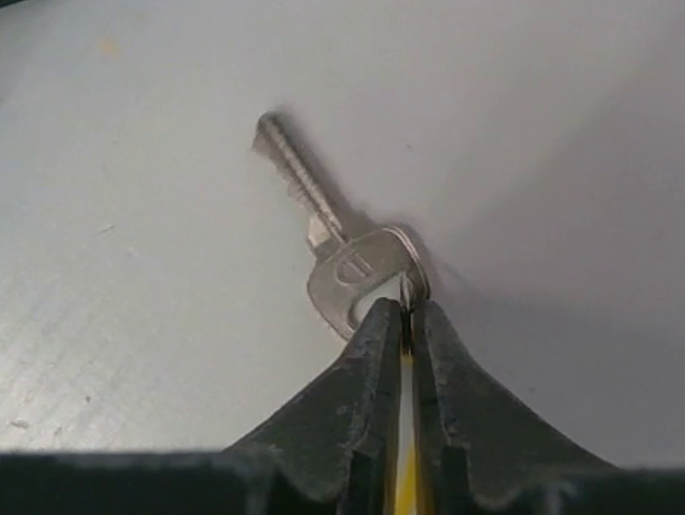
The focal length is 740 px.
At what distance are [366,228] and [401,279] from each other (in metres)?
0.013

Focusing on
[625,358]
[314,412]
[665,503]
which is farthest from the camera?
[625,358]

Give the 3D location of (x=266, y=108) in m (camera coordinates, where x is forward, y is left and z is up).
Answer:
(0.164, 0.016, 0.033)

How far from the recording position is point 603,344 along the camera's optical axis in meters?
0.150

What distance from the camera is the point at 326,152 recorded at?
0.528 ft

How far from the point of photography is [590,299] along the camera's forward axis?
0.151 m

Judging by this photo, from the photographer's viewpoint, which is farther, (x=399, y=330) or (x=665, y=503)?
(x=399, y=330)

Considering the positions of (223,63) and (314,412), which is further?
(223,63)

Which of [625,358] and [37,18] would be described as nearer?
[625,358]

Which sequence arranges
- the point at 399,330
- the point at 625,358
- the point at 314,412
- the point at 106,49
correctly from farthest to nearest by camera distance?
1. the point at 106,49
2. the point at 625,358
3. the point at 399,330
4. the point at 314,412

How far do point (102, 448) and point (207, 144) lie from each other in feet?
0.223

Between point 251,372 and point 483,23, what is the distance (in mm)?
90

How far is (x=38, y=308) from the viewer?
167 mm

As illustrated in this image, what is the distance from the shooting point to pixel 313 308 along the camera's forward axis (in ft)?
0.520

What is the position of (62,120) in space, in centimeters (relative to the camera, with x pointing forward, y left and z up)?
(16.9, 6.1, 3.1)

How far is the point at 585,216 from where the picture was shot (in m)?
0.152

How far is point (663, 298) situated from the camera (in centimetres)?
14.9

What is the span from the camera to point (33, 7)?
17.3cm

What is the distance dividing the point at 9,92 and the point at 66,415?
0.237 ft

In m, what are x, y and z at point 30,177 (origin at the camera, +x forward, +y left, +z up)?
(0.169, 0.068, 0.018)

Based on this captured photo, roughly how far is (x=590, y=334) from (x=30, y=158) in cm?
12.7

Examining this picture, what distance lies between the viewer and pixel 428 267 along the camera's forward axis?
0.511ft

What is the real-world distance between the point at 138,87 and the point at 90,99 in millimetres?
11
